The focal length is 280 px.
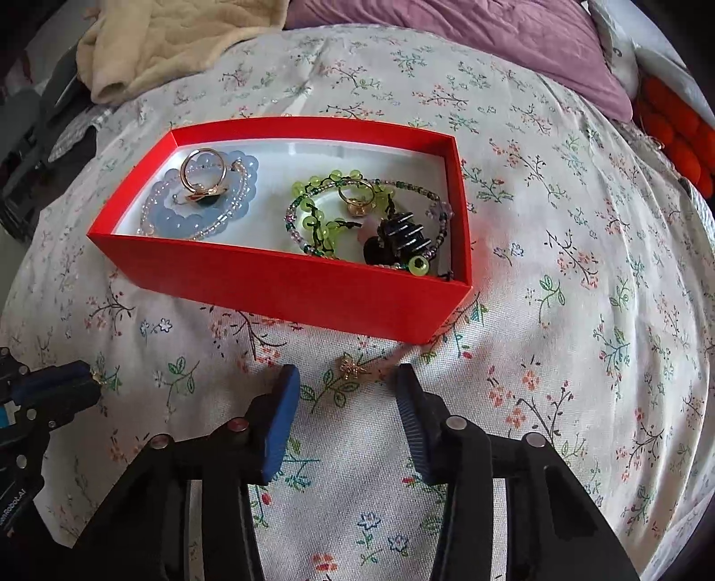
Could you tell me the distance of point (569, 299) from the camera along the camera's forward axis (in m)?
0.129

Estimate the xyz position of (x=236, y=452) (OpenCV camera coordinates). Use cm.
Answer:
(-3.2, 4.2, 6.4)

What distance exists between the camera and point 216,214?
110 mm

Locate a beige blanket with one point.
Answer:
(178,40)

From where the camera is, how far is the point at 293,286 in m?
0.098

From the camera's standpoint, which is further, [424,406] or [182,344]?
[182,344]

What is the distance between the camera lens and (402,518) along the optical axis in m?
0.091

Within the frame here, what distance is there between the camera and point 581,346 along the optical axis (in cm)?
11.6

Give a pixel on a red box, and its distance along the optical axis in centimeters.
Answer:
(286, 286), 9.9 centimeters

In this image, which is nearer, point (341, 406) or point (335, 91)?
point (341, 406)

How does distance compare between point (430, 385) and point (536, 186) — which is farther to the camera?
point (536, 186)

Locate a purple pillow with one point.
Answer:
(469,35)

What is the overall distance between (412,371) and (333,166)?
0.107 m

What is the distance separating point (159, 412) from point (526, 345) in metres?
0.195

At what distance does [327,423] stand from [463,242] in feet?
0.303

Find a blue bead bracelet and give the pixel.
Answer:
(178,221)

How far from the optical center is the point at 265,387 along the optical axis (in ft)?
0.381

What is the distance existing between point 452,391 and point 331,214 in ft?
0.317

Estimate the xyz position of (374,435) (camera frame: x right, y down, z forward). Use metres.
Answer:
(0.011, 0.058, 0.110)

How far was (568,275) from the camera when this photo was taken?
137mm

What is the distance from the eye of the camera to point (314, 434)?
0.111 m
